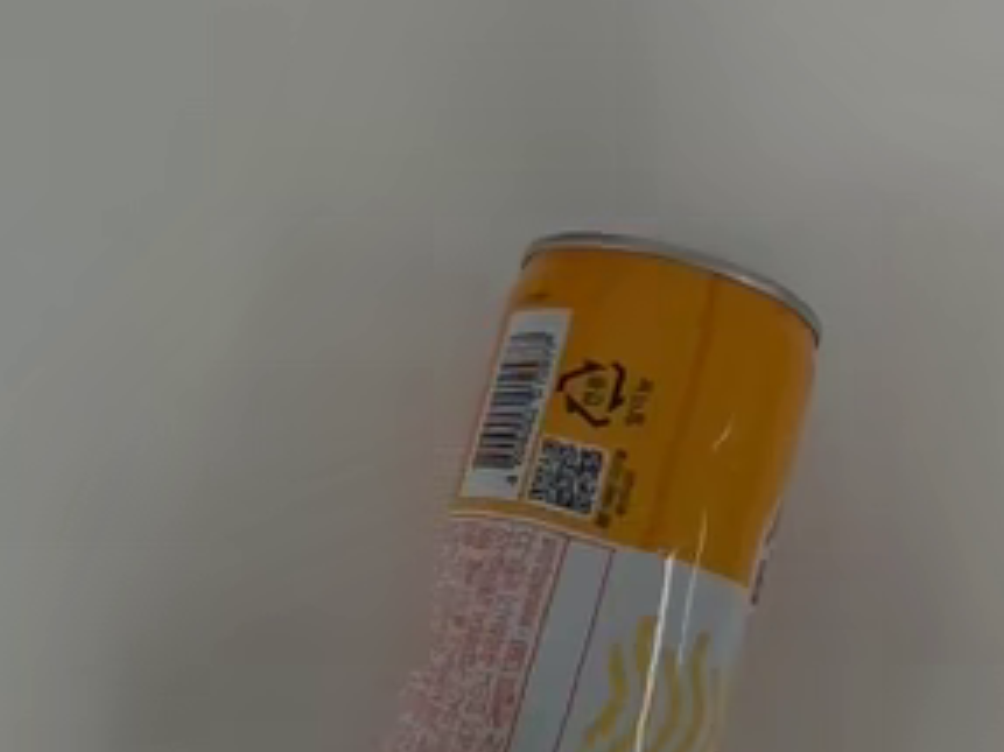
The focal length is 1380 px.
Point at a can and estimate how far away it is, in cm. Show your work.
Position in the image: (585, 687)
Opposite edges: (420, 665), (717, 747)
Span in the image = √((717 - 420)² + (747 - 665)²) = 308 px
True span ≈ 4.6 cm
Distance = focal length · true span / span in the image = 1380 · 4.6 / 308 = 20.6 cm
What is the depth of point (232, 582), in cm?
24.8
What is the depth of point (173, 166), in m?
0.264
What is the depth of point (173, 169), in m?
0.264
